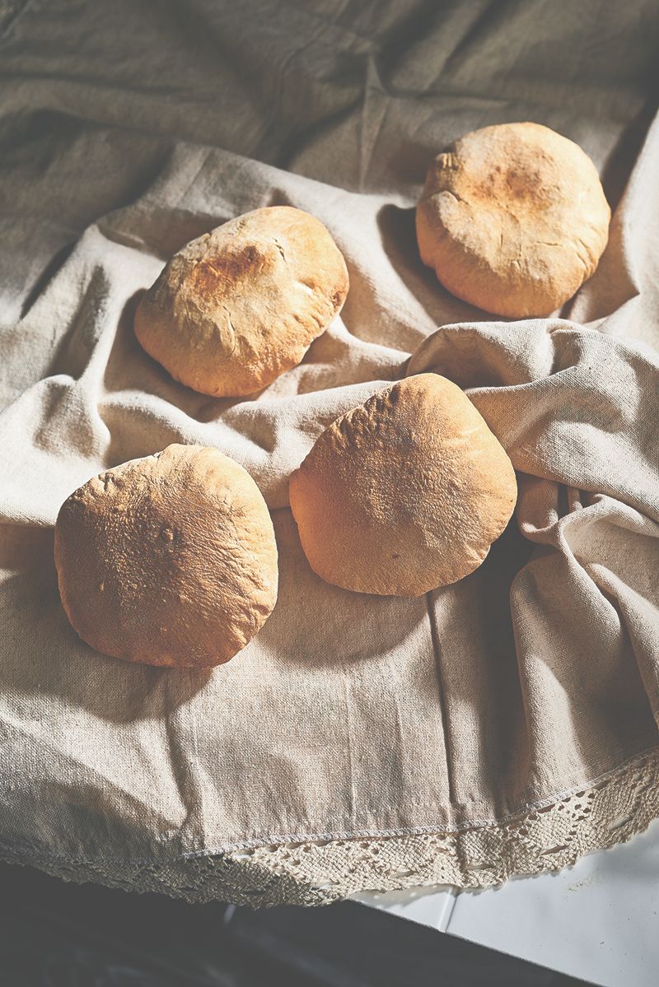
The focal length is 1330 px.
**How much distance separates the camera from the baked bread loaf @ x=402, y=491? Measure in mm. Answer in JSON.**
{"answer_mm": 766}

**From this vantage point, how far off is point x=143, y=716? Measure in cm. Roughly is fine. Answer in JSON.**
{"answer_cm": 78}

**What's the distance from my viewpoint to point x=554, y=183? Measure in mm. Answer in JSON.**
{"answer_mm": 871}

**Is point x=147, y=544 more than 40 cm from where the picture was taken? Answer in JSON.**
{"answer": true}

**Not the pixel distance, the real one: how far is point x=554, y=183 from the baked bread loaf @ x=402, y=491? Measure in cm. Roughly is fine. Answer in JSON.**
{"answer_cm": 25}

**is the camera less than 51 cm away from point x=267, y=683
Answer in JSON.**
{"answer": false}

